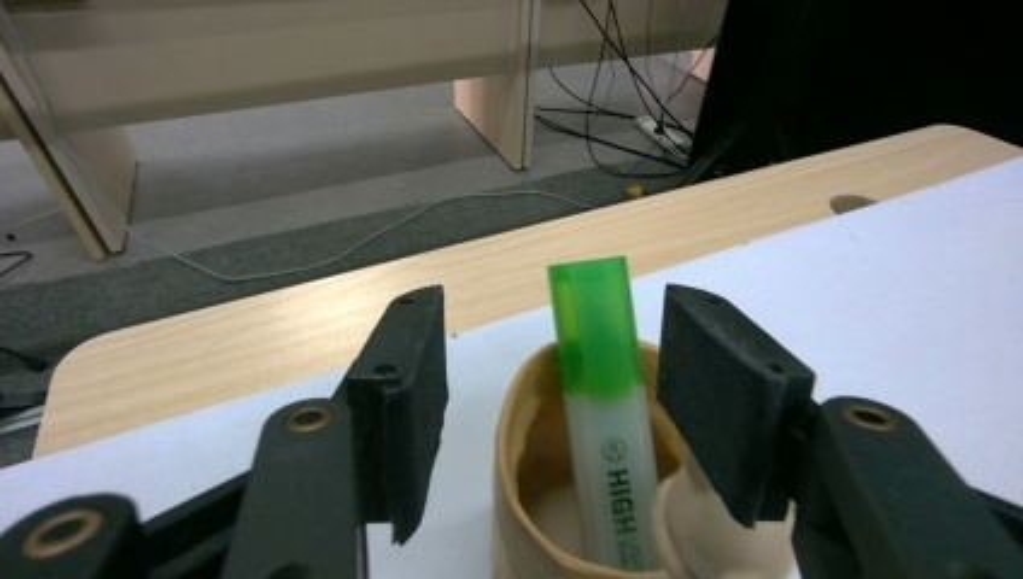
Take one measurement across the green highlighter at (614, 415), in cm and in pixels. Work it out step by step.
True size ≈ 2.3 cm
Edges: (569, 421), (648, 411)
Size in the image = √((648 − 569)² + (421 − 411)²) = 80 px
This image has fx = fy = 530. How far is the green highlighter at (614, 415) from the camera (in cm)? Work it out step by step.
Distance from the camera = focal length × true size / size in the image = 530 × 2.3 / 80 = 15.2 cm
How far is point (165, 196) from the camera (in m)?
1.683
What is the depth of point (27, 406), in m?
1.114
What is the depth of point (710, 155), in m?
1.455
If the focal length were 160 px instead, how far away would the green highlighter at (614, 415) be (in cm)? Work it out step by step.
Distance from the camera = focal length × true size / size in the image = 160 × 2.3 / 80 = 4.6 cm
